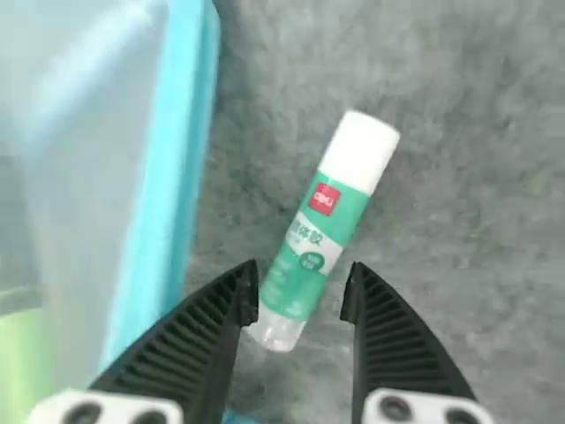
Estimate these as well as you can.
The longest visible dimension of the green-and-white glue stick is 0.085 m.
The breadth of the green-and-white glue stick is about 0.020 m.
